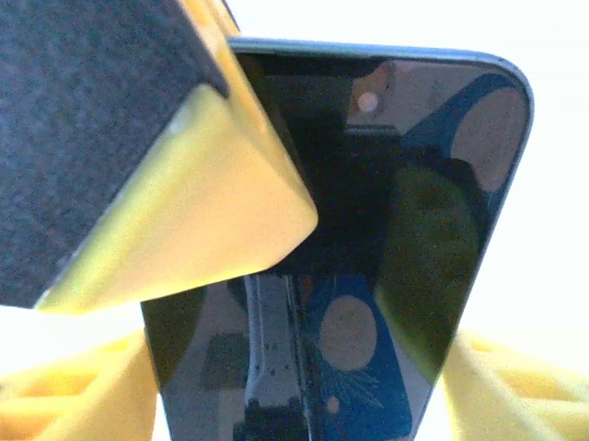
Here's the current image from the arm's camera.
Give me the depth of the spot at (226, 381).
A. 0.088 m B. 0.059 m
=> A. 0.088 m
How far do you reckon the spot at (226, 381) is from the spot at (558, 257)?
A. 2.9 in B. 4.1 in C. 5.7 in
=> C. 5.7 in
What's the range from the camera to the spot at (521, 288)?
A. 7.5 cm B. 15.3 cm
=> B. 15.3 cm
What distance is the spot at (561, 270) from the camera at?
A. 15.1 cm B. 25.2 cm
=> A. 15.1 cm
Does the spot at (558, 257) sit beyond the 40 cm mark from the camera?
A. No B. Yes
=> A. No
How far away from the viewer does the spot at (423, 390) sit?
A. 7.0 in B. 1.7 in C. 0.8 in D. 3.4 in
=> D. 3.4 in
